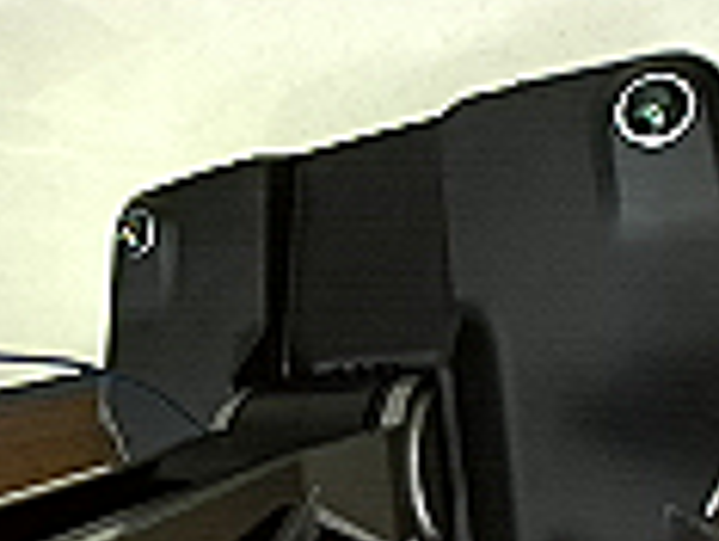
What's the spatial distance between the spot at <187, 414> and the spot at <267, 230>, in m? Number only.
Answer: 0.203
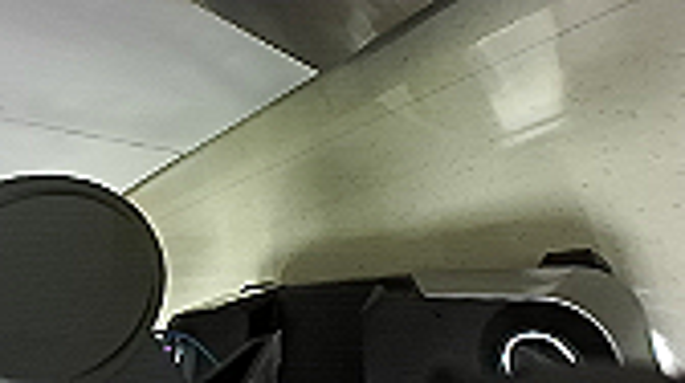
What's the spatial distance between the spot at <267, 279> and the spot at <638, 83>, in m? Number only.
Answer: 0.790
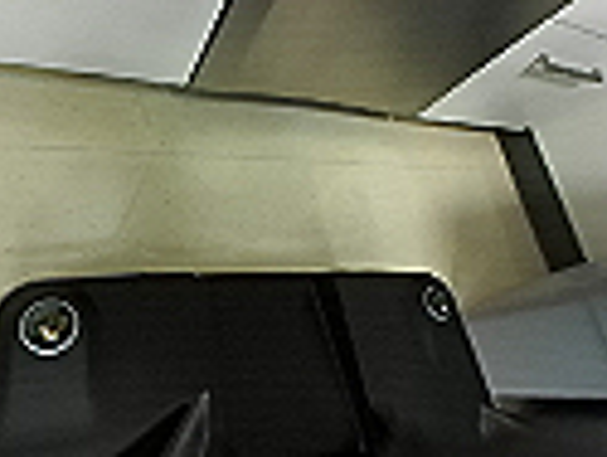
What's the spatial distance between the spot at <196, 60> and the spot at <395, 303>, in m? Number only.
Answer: 0.550
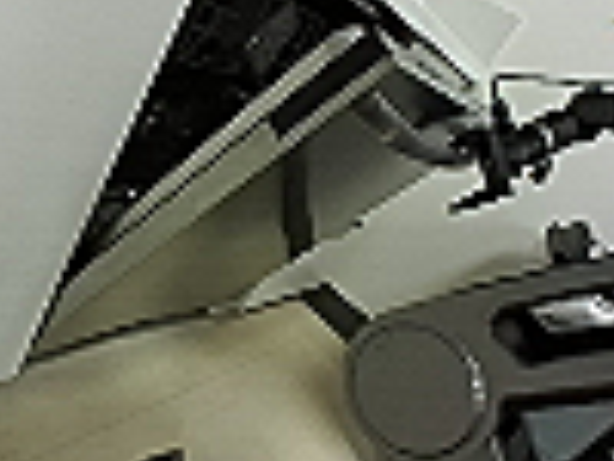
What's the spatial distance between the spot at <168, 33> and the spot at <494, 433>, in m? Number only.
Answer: 0.454
